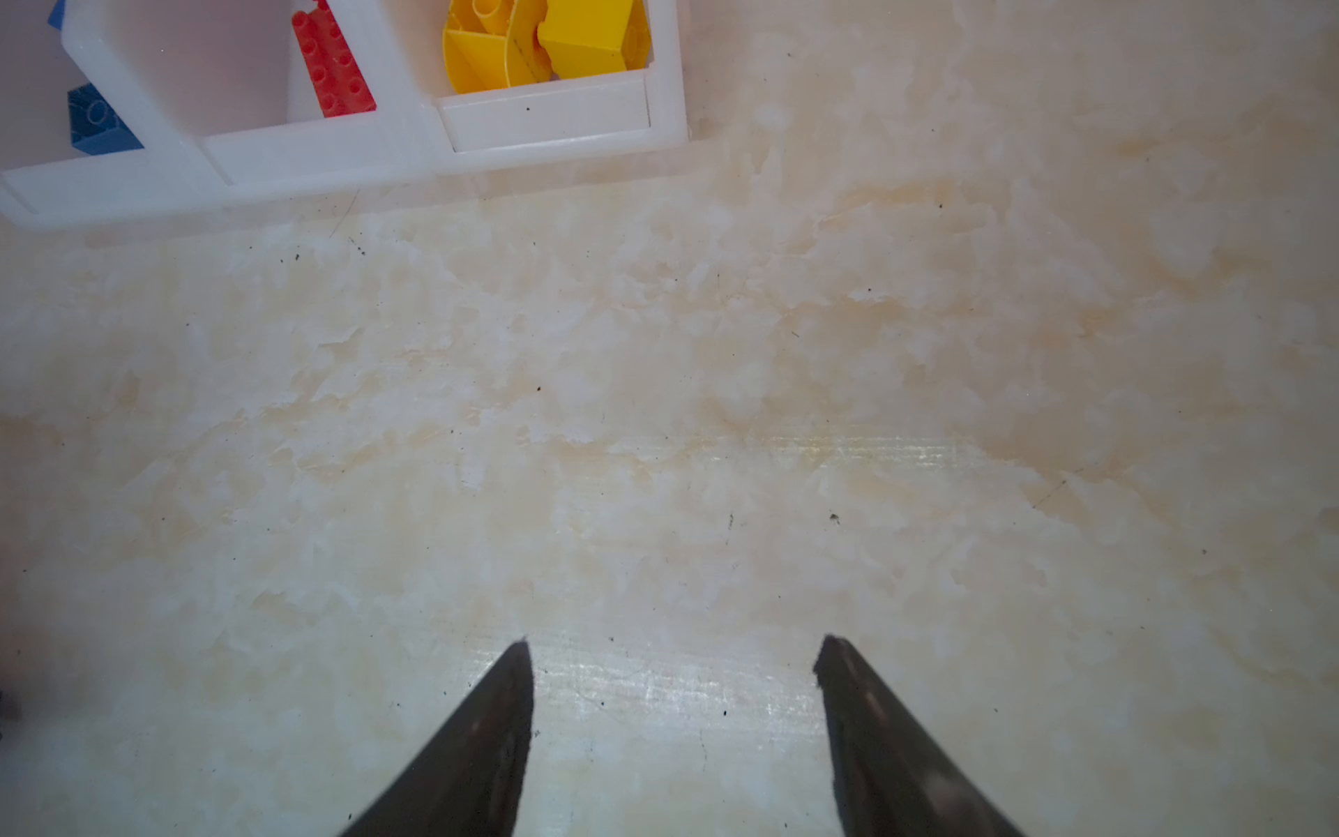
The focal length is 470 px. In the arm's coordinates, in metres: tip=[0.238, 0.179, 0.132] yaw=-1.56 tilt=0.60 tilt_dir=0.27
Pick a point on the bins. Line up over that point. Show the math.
Bins: pixel (549, 123)
Going straight down, the gripper lands at: (715, 549)
Offset right in the image ≈ -0.065 m
Offset up in the image ≈ 0.173 m
Image right, in the arm's axes = (cos(yaw), sin(yaw)) = (cos(-1.56), sin(-1.56)) = (0.011, -1.000)
Image up, in the arm's axes = (-sin(yaw), cos(yaw)) = (1.000, 0.011)
Move = offset right × image right + offset up × image up = -0.065 × (0.011, -1.000) + 0.173 × (1.000, 0.011) = (0.172, 0.067) m
New position = tip + move = (0.238, 0.179) + (0.172, 0.067) = (0.410, 0.246) m
Distance to move = √(0.172² + 0.067²) = 0.185 m
Already lined up (within 0.02 m)? 0.185 ≥ 0.02, so no
